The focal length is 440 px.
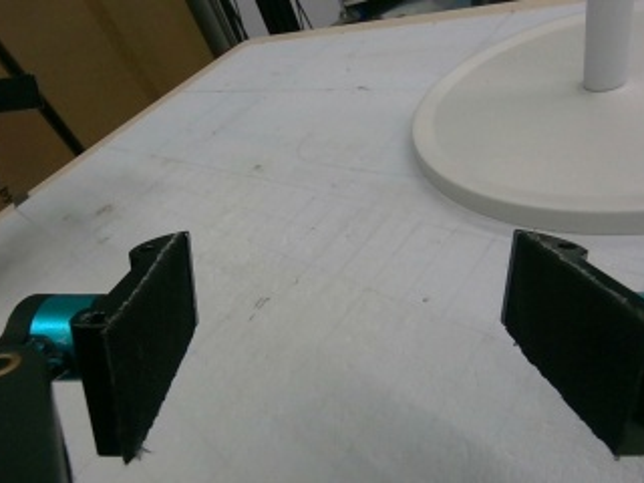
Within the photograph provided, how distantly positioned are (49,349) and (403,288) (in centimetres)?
15.5

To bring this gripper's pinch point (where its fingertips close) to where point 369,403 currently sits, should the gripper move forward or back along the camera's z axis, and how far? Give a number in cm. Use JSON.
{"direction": "forward", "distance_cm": 5.3}

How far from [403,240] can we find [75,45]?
1854mm

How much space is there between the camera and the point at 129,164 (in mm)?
452

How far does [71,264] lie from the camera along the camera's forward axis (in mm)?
334

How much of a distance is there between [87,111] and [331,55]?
157.6 cm

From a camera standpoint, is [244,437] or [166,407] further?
[166,407]

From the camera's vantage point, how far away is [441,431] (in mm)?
149

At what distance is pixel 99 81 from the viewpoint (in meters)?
1.69

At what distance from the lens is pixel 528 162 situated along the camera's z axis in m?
0.22

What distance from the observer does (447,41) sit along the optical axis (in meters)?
0.39

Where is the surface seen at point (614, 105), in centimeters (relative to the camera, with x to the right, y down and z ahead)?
(14.8, -6.9, 22.6)

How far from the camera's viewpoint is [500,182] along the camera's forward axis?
0.21m

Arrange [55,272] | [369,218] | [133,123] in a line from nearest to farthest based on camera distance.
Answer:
[369,218], [55,272], [133,123]

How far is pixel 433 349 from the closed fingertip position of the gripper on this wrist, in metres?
0.08

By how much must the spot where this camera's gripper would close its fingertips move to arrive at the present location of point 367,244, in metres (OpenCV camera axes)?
(0.019, -0.005, 0.118)

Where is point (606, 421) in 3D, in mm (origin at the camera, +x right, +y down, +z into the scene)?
(47, 30, 75)

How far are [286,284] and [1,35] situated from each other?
182.7 centimetres

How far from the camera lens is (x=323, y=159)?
1.024ft

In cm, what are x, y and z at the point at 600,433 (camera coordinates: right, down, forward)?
(4.7, 3.3, 7.6)

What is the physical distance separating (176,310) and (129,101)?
194.5 centimetres

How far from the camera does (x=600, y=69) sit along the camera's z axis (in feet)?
0.76

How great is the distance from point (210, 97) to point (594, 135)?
42.0 centimetres

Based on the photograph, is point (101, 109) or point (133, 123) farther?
point (101, 109)

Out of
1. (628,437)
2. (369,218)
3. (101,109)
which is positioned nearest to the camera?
(628,437)

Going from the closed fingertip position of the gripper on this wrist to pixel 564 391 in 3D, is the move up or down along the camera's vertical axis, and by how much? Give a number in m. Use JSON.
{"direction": "down", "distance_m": 0.022}

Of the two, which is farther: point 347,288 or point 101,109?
point 101,109
